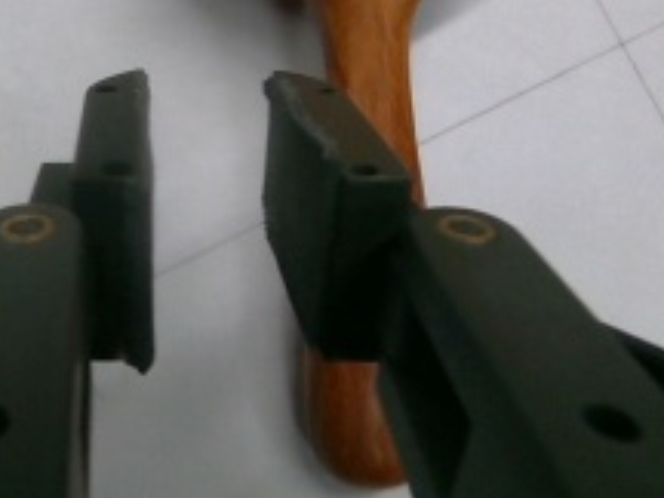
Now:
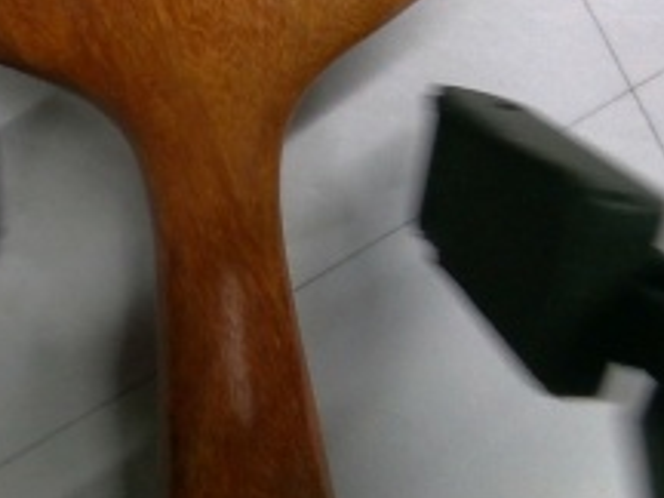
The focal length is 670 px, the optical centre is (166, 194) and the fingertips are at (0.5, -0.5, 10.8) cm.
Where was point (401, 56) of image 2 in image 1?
[470, 7]
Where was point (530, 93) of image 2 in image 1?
[554, 40]
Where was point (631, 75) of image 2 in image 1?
[621, 34]
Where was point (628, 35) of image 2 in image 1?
[619, 8]
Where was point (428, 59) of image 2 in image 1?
[489, 11]
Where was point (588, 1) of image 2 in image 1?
out of view
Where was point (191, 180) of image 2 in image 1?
[362, 28]
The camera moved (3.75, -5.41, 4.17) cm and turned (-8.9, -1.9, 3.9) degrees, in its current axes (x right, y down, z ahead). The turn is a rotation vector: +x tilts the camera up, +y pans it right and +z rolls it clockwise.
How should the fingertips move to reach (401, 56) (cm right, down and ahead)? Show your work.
In image 1: (470, 7)
Lens distortion: small
Corrected for the turn = (470, 7) rotated by (8.9, 1.9, -3.9) degrees = (499, -139)
Parallax in y = -139 − 56 = -195 px
Pixels from centre = -139 − 194 = -333 px
Depth = (focal length × move down − pixels from centre × move ahead) ÷ parallax = (670 × (-5.41) − (-333) × 4.17) ÷ (-195) = (-3624.7 − (-1388.61)) ÷ (-195) = -2236.09 ÷ (-195) = 11.5 cm
Right of the camera = (x − centre x) × depth ÷ focal length = (401 − 166) × 11.5 ÷ 670 = 4.0 cm
Down from the camera = (y − centre y) × depth ÷ focal length = (56 − 194) × 11.5 ÷ 670 = -2.4 cm
Offset = (right, down, depth) − fingertips = (4.0, -2.4, 11.5) − (0.5, -0.5, 10.8) = (3.5, -1.9, 0.7) cm
Between the fingers? maybe
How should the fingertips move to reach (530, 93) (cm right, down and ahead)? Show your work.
In image 1: (554, 40)
Lens distortion: small
Corrected for the turn = (554, 40) rotated by (8.9, 1.9, -3.9) degrees = (590, -109)
Parallax in y = -109 − 93 = -202 px
Pixels from centre = -109 − 194 = -303 px
Depth = (focal length × move down − pixels from centre × move ahead) ÷ parallax = (670 × (-5.41) − (-303) × 4.17) ÷ (-202) = (-3624.7 − (-1263.51)) ÷ (-202) = -2361.19 ÷ (-202) = 11.7 cm
Right of the camera = (x − centre x) × depth ÷ focal length = (530 − 166) × 11.7 ÷ 670 = 6.4 cm
Down from the camera = (y − centre y) × depth ÷ focal length = (93 − 194) × 11.7 ÷ 670 = -1.8 cm
Offset = (right, down, depth) − fingertips = (6.4, -1.8, 11.7) − (0.5, -0.5, 10.8) = (5.9, -1.3, 0.9) cm
Between the fingers? no
